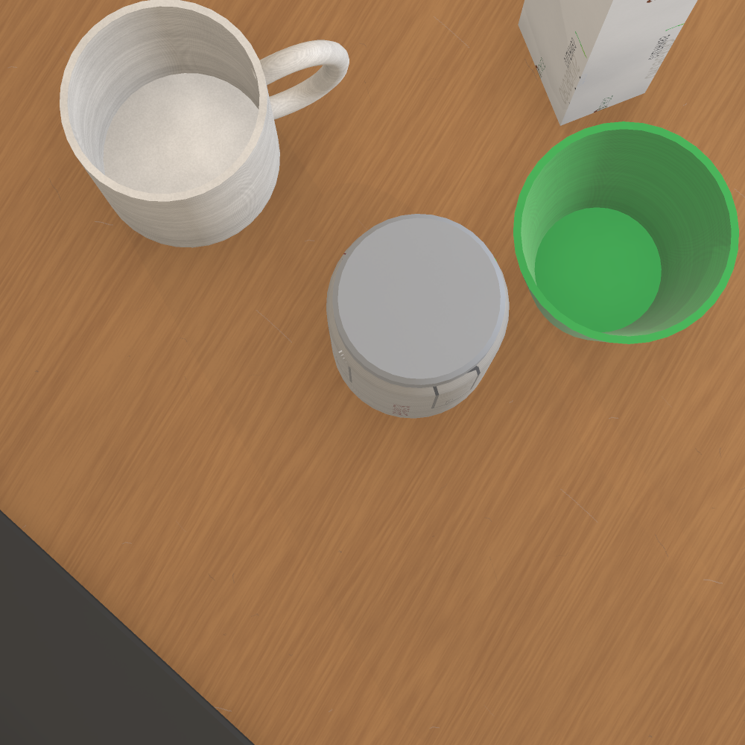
How far is the cup at column 625, row 233 from where the picture was taken, in centimetres? No need to be exact. Format: JSON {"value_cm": 76}
What distance separates point column 220, row 130 from the camera, in centimetres? No need to be exact. Format: JSON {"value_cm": 77}
Measure the mug at column 184, row 117 to the jar at column 416, row 314, straight line. Use centimetres. No need to be exact. Format: JSON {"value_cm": 18}
From where this photo was taken, how far away is the mug at column 184, row 117, in centimetres? No need to be exact. Format: JSON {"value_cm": 77}
